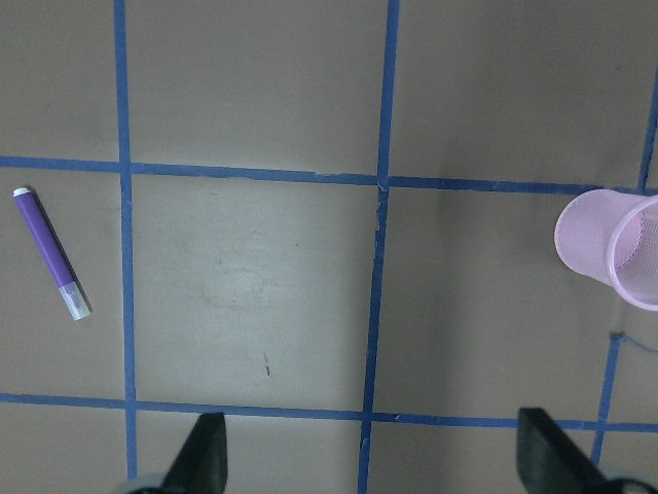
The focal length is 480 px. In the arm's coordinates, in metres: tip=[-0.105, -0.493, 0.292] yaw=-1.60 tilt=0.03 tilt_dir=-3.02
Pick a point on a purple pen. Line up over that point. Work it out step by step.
Purple pen: at (24, 198)
Where the gripper would land: (345, 262)
Offset right in the image ~ -0.294 m
Offset up in the image ~ 0.069 m
Image right, in the arm's axes = (cos(yaw), sin(yaw)) = (cos(-1.60), sin(-1.60)) = (-0.029, -1.000)
Image up, in the arm's axes = (-sin(yaw), cos(yaw)) = (1.000, -0.029)
Move = offset right * image right + offset up * image up = -0.294 * (-0.029, -1.000) + 0.069 * (1.000, -0.029) = (0.078, 0.292) m
Target = tip + move = (-0.105, -0.493) + (0.078, 0.292) = (-0.027, -0.201) m
Length of the move = sqrt(0.078**2 + 0.292**2) = 0.302 m
Lined up before the move (within 0.02 m)? 0.302 >= 0.02, so no
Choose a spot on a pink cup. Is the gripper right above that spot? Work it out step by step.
Pink cup: at (607, 231)
Where the gripper would land: (345, 262)
Offset right in the image ~ 0.198 m
Offset up in the image ~ 0.037 m
Image right, in the arm's axes = (cos(yaw), sin(yaw)) = (cos(-1.60), sin(-1.60)) = (-0.029, -1.000)
Image up, in the arm's axes = (-sin(yaw), cos(yaw)) = (1.000, -0.029)
Move = offset right * image right + offset up * image up = 0.198 * (-0.029, -1.000) + 0.037 * (1.000, -0.029) = (0.031, -0.199) m
Target = tip + move = (-0.105, -0.493) + (0.031, -0.199) = (-0.074, -0.692) m
Length of the move = sqrt(0.031**2 + (-0.199)**2) = 0.201 m
Lined up (within 0.02 m)? 0.201 >= 0.02, so no
